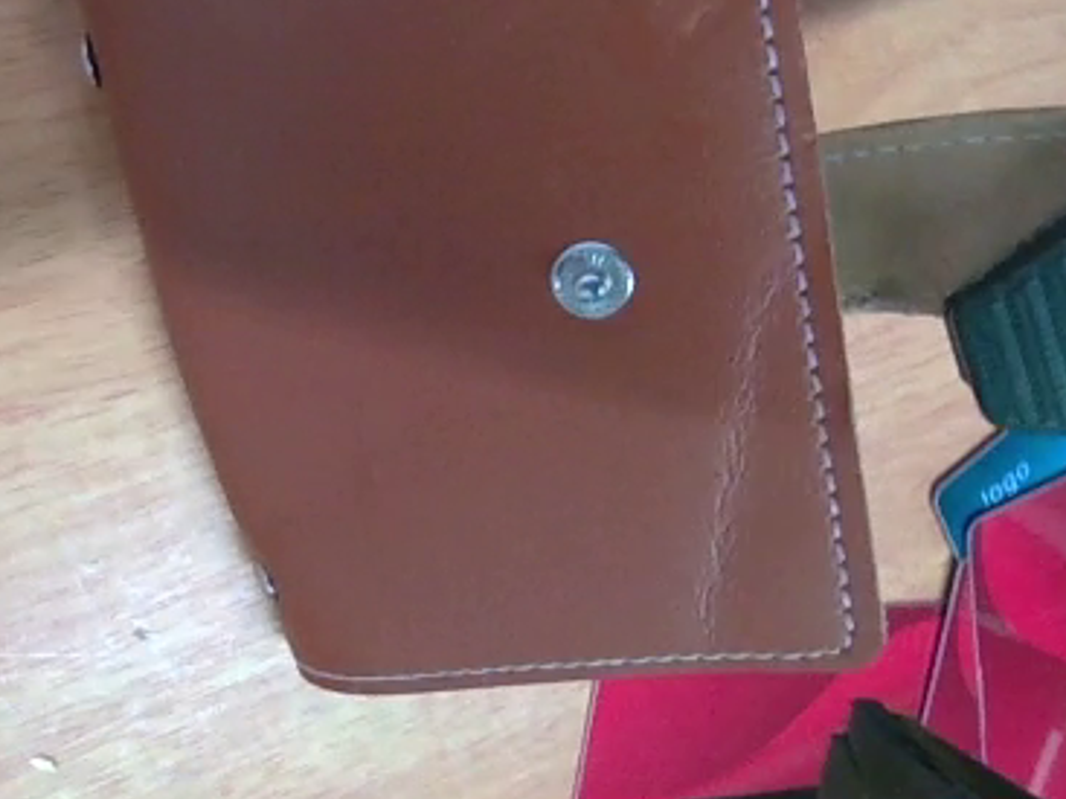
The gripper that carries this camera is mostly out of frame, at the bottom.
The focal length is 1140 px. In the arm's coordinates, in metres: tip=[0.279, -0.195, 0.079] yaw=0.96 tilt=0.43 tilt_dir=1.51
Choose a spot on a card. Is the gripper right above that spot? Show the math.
Card: pixel (701, 762)
Going straight down, the gripper lands at: (239, 533)
Offset right in the picture: about 0.085 m
Offset up in the picture: about -0.060 m
Picture right, in the arm's axes = (cos(yaw), sin(yaw)) = (cos(0.96), sin(0.96)) = (0.574, 0.819)
Picture up, in the arm's axes = (-sin(yaw), cos(yaw)) = (-0.819, 0.574)
Move = offset right * picture right + offset up * picture up = 0.085 * (0.574, 0.819) + (-0.060) * (-0.819, 0.574) = (0.098, 0.035) m
Goal = tip + move = (0.279, -0.195) + (0.098, 0.035) = (0.377, -0.160) m
Length of the move = sqrt(0.098^2 + 0.035^2) = 0.104 m
Lined up (within 0.02 m)? 0.104 >= 0.02, so no
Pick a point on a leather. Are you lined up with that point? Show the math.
Leather: pixel (431, 45)
Going straight down, the gripper lands at: (239, 533)
Offset right in the picture: about 0.013 m
Offset up in the picture: about 0.060 m
Picture right, in the arm's axes = (cos(yaw), sin(yaw)) = (cos(0.96), sin(0.96)) = (0.574, 0.819)
Picture up, in the arm's axes = (-sin(yaw), cos(yaw)) = (-0.819, 0.574)
Move = offset right * picture right + offset up * picture up = 0.013 * (0.574, 0.819) + 0.060 * (-0.819, 0.574) = (-0.042, 0.045) m
Goal = tip + move = (0.279, -0.195) + (-0.042, 0.045) = (0.237, -0.150) m
Length of the move = sqrt((-0.042)^2 + 0.045^2) = 0.062 m
Lined up (within 0.02 m)? 0.062 >= 0.02, so no
